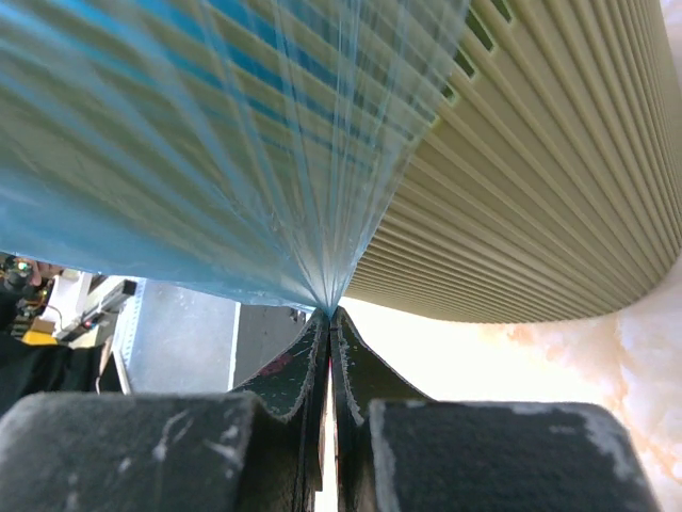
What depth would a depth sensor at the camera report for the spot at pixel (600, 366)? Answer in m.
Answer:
0.223 m
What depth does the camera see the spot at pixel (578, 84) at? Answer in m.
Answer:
0.108 m
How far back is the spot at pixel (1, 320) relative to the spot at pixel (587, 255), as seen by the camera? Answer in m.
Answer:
0.852 m
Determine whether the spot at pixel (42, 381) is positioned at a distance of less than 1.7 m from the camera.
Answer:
yes
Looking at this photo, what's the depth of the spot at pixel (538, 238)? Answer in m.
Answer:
0.149 m
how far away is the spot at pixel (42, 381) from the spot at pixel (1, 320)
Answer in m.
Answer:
0.181 m
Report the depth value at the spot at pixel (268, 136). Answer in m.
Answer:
0.100 m
